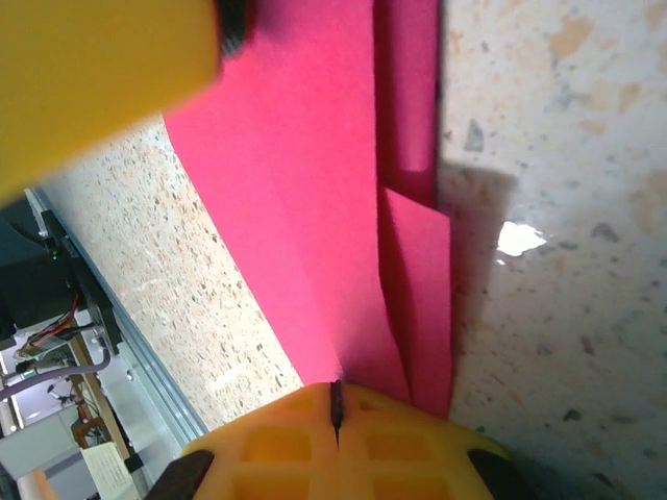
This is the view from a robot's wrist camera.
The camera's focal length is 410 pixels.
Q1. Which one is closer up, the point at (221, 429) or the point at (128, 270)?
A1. the point at (221, 429)

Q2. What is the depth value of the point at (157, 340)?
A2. 0.245 meters

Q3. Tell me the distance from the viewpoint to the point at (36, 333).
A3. 0.390 meters

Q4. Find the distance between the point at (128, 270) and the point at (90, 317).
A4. 0.244 meters

